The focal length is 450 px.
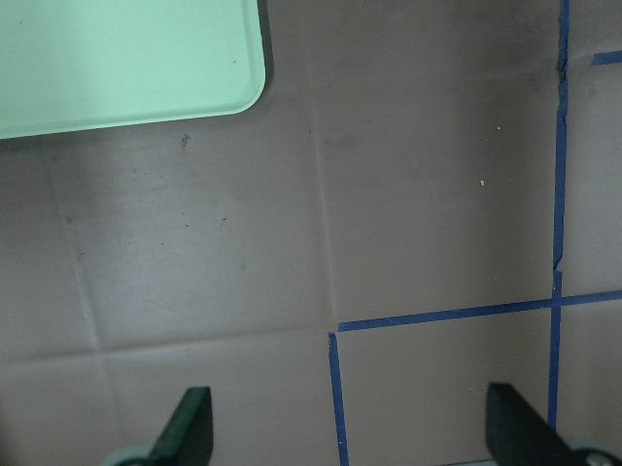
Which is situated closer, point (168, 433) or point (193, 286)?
point (168, 433)

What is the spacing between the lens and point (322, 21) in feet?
1.29

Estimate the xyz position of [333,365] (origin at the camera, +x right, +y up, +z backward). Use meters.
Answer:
(0.023, -0.141, -0.483)

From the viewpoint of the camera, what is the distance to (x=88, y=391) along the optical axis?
18.85 inches

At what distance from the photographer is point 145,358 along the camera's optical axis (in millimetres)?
471

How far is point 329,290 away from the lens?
0.46 metres

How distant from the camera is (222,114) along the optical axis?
0.41m

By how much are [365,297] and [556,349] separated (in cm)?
22.1

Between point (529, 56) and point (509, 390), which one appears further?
point (529, 56)

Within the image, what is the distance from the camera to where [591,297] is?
1.556 feet

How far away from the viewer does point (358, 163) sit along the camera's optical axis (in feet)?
1.40

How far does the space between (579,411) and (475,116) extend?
36.0 cm

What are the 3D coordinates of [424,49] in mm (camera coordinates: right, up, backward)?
(100, 166, -402)

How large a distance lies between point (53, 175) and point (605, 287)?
1.845 ft

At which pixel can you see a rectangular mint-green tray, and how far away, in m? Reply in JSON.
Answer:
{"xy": [117, 58], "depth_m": 0.393}

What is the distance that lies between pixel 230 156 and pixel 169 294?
153 millimetres

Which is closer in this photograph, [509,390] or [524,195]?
[509,390]

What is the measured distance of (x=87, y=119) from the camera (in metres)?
0.41
